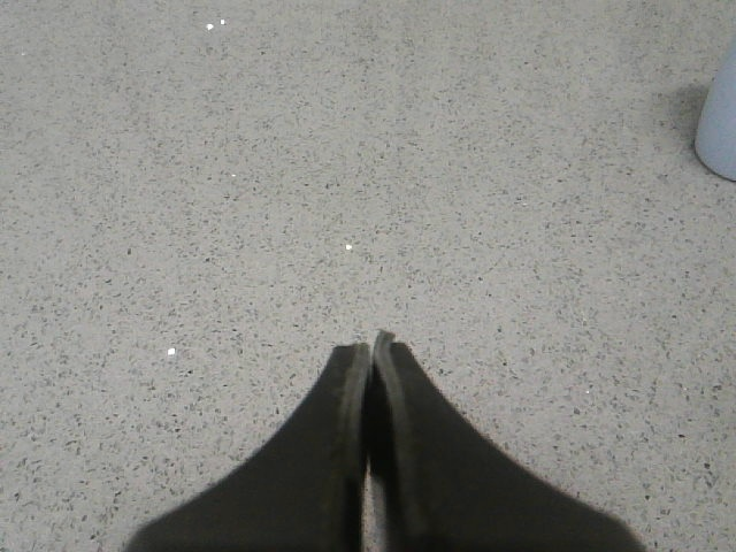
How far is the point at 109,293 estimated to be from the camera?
32.6cm

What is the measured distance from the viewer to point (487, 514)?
0.062 meters

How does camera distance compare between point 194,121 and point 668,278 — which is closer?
point 668,278

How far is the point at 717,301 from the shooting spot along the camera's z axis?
0.313m

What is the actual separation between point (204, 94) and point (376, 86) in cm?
12.9

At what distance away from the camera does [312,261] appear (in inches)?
13.20

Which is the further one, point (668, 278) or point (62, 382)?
point (668, 278)

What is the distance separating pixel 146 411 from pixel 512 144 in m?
0.278

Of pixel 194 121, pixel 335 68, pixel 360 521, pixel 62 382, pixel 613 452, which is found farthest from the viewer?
pixel 335 68

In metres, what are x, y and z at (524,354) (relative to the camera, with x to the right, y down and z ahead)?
(0.082, 0.055, 0.299)

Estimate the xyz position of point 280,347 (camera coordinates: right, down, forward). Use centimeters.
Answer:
(-4.8, 5.3, 30.4)

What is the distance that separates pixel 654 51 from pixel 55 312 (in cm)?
45.4

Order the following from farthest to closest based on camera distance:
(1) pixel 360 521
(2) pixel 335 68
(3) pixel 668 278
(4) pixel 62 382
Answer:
(2) pixel 335 68 > (3) pixel 668 278 > (4) pixel 62 382 > (1) pixel 360 521

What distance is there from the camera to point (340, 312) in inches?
12.42

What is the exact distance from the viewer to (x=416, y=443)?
0.258ft

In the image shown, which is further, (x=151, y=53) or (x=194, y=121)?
(x=151, y=53)

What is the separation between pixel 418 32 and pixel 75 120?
26.9 centimetres

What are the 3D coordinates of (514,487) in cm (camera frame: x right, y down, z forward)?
(1.7, 2.8, 6.8)

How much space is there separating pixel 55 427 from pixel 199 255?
0.115 meters

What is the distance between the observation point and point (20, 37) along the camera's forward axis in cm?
46.9

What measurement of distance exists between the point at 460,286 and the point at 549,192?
0.305 feet

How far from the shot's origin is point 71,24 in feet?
1.563

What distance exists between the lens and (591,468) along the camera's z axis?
0.266 m
